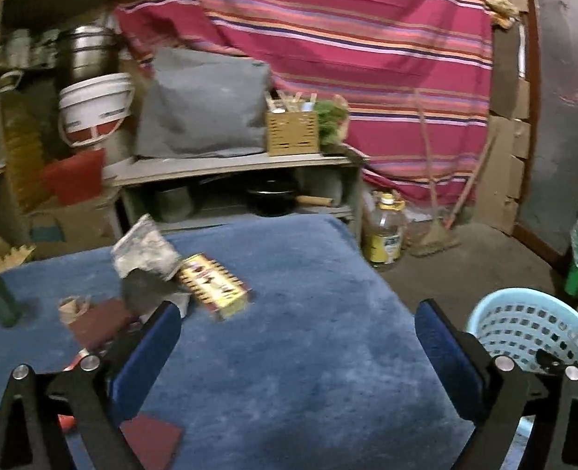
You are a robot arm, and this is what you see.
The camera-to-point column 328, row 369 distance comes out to 10.5 inches.
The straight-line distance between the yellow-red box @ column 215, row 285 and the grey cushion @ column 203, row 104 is 24.7 inches.
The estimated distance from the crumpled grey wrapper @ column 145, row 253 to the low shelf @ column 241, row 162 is 18.7 inches.
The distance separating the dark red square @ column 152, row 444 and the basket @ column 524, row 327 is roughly 20.5 inches.
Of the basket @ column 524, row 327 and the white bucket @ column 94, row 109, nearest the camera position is the basket.
